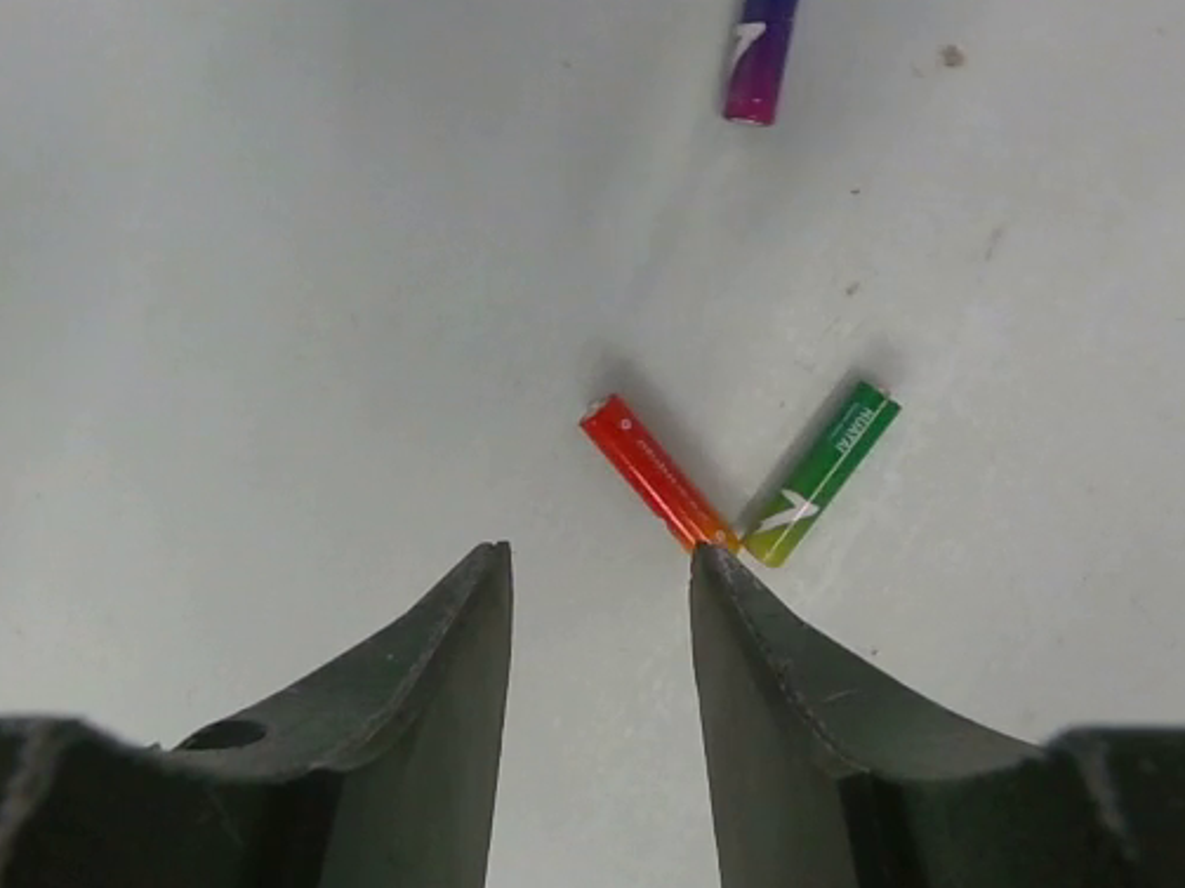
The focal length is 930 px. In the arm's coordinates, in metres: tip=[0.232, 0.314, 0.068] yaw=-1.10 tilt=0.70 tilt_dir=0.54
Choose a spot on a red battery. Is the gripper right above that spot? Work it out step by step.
Red battery: pixel (613, 429)
Where the gripper would land: (616, 493)
Error right in the image ≈ 0.000 m
Error up in the image ≈ 0.015 m
Image right, in the arm's axes = (cos(yaw), sin(yaw)) = (cos(-1.10), sin(-1.10)) = (0.454, -0.891)
Image up, in the arm's axes = (-sin(yaw), cos(yaw)) = (0.891, 0.454)
Move = error right × image right + error up × image up = 0.000 × (0.454, -0.891) + 0.015 × (0.891, 0.454) = (0.013, 0.007) m
New position = tip + move = (0.232, 0.314) + (0.013, 0.007) = (0.245, 0.321) m
Distance to move = √(0.013² + 0.007²) = 0.015 m
Lined up (within 0.02 m)? 0.015 < 0.02, so yes
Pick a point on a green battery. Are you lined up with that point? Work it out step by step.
Green battery: pixel (865, 418)
Where the gripper would land: (616, 493)
Error right in the image ≈ 0.050 m
Error up in the image ≈ 0.017 m
Image right, in the arm's axes = (cos(yaw), sin(yaw)) = (cos(-1.10), sin(-1.10)) = (0.454, -0.891)
Image up, in the arm's axes = (-sin(yaw), cos(yaw)) = (0.891, 0.454)
Move = error right × image right + error up × image up = 0.050 × (0.454, -0.891) + 0.017 × (0.891, 0.454) = (0.038, -0.037) m
New position = tip + move = (0.232, 0.314) + (0.038, -0.037) = (0.270, 0.277) m
Distance to move = √(0.038² + (-0.037)²) = 0.053 m
Lined up (within 0.02 m)? 0.053 ≥ 0.02, so no
